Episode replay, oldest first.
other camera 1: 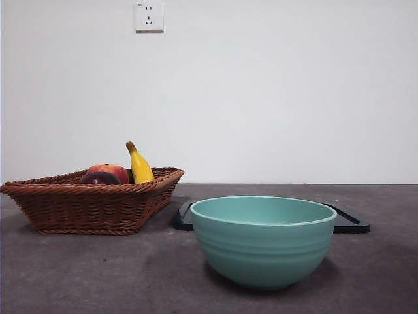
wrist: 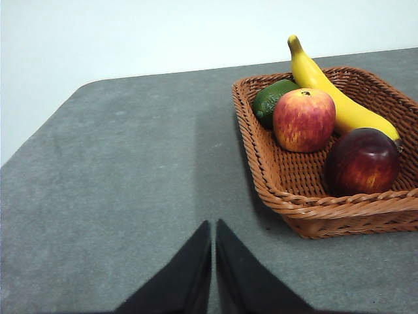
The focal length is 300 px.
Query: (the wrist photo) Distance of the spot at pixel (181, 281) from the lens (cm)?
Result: 8 cm.
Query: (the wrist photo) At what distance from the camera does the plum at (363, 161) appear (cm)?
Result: 25 cm.
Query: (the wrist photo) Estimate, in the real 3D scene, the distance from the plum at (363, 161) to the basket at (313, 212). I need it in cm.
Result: 7 cm.
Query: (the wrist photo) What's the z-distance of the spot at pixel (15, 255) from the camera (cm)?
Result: 28 cm.
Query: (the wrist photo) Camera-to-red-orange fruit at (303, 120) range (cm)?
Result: 32 cm.
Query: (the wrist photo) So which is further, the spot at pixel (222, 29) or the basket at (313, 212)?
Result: The spot at pixel (222, 29).
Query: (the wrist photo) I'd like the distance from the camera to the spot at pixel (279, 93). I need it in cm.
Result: 39 cm.
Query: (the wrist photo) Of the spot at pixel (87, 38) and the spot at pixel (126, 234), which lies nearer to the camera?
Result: The spot at pixel (126, 234).
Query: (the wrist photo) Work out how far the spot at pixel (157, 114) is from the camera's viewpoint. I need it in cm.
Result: 52 cm.
